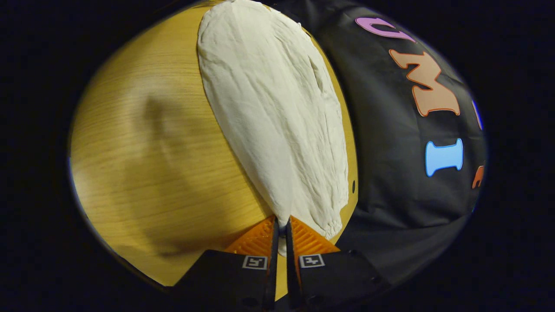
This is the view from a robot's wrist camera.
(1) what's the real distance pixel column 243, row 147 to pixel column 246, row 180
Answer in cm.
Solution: 3.2 cm.
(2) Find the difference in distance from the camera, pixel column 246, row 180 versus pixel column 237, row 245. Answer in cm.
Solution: 3.6 cm.
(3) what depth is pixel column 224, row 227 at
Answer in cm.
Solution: 9.7 cm.
